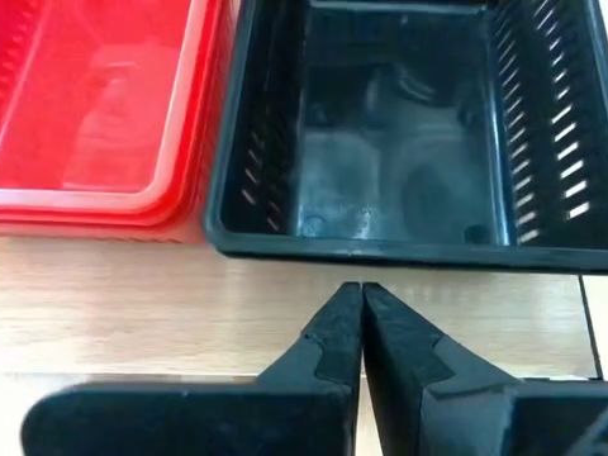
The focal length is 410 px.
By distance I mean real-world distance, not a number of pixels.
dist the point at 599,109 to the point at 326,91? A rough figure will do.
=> Approx. 6 inches.
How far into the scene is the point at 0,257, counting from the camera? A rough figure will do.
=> Approx. 9 inches.
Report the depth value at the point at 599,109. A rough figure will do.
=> Approx. 6 inches.
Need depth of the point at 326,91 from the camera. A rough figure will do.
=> Approx. 10 inches.
